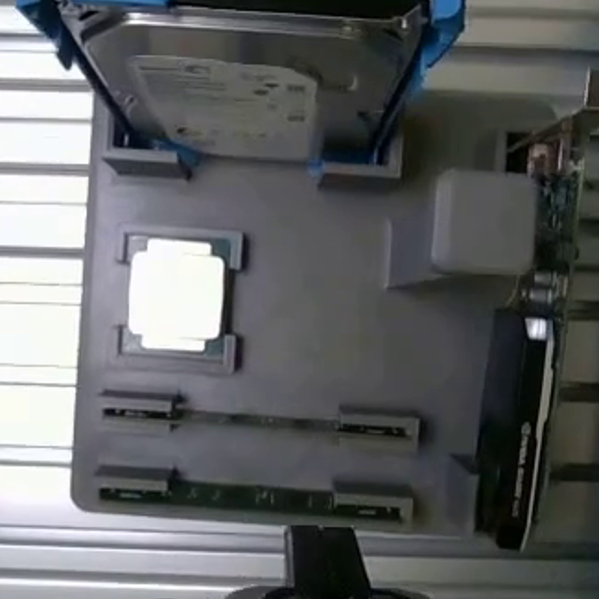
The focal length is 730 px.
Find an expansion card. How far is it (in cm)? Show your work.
Location: (524, 391)
Edge pixels: (538, 501), (578, 112)
Span in pixels = sqrt((578 - 538)**2 + (501 - 112)**2) = 391 px
Actual span ~ 13.9 cm
Depth = focal length * actual span / span in pixels = 730 * 13.9 / 391 = 26.0 cm
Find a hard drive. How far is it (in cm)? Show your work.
Location: (229, 74)
Edge pixels: (44, 32), (427, 67)
Span in pixels = sqrt((427 - 44)**2 + (67 - 32)**2) = 385 px
Actual span ~ 11.2 cm
Depth = focal length * actual span / span in pixels = 730 * 11.2 / 385 = 21.2 cm
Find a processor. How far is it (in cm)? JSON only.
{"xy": [179, 295], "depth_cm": 32.8}
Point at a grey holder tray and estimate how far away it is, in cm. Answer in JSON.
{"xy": [312, 352], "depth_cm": 34.1}
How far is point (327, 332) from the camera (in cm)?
34.1
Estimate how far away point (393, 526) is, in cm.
32.3
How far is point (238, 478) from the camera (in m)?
0.35
